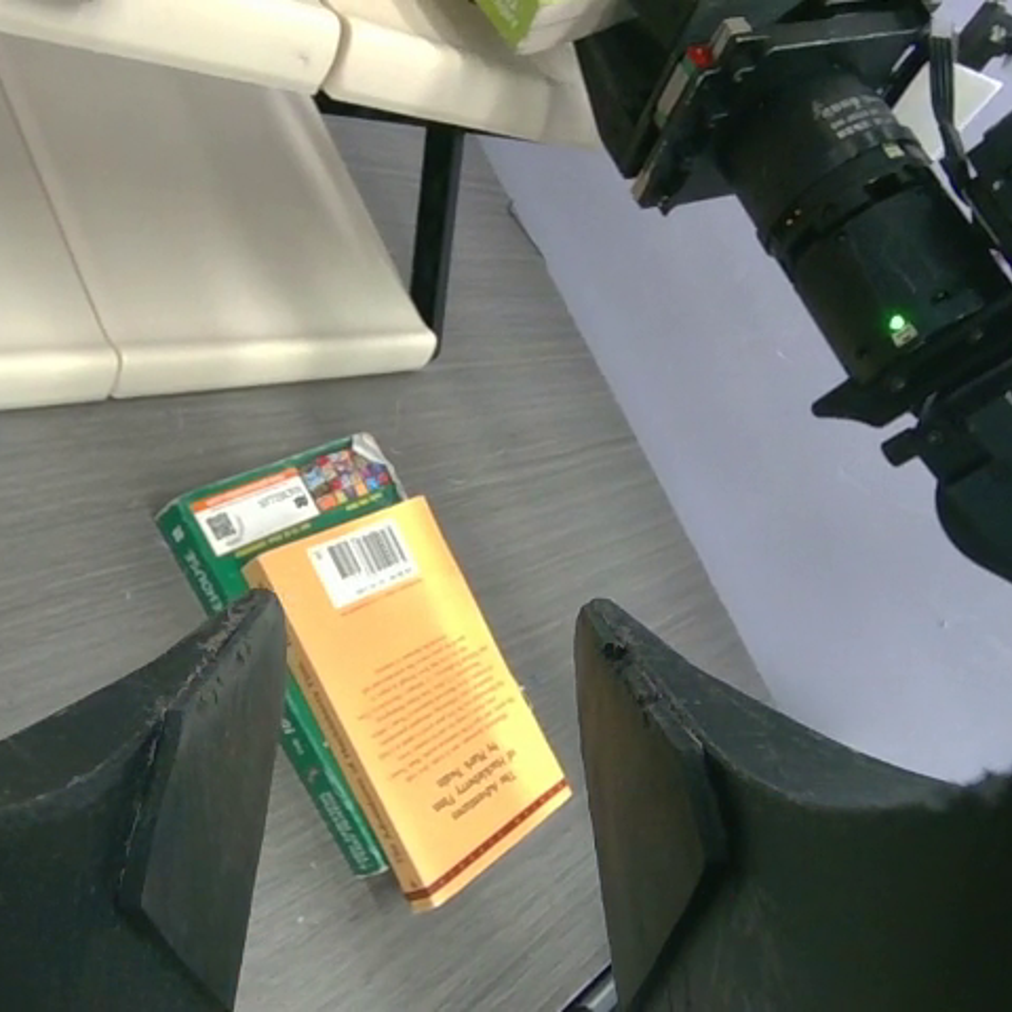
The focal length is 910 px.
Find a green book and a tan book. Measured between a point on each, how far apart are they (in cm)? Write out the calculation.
Green book: at (321, 485), depth ~ 48.0 cm
Tan book: at (395, 663), depth ~ 43.3 cm
Offset in the image plane ~ 9.5 cm
Depth offset = 48.0 - 43.3 = 4.7 cm
Total distance = sqrt(offset in the image plane**2 + depth offset**2) = sqrt(9.5**2 + 4.7**2) = 10.6 cm
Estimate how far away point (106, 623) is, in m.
0.399
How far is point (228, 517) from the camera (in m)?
0.436
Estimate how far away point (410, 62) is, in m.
0.322
